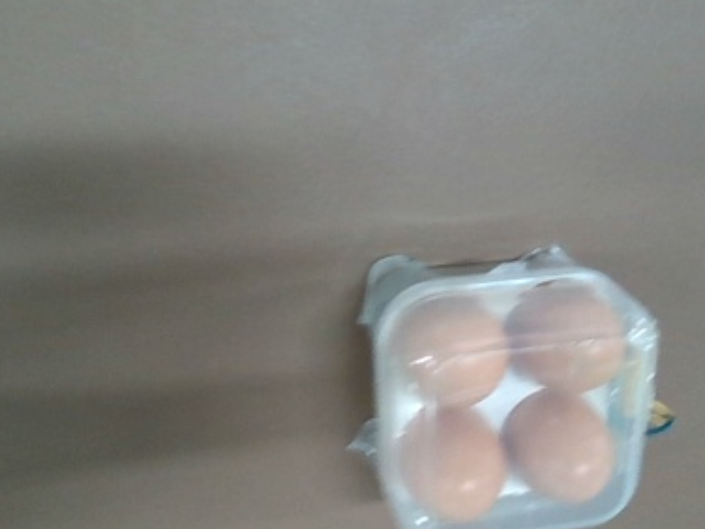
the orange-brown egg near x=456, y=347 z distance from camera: 25.2 centimeters
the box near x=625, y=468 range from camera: 27.5 centimeters
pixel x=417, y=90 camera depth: 28.6 centimeters
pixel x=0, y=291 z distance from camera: 27.5 centimeters
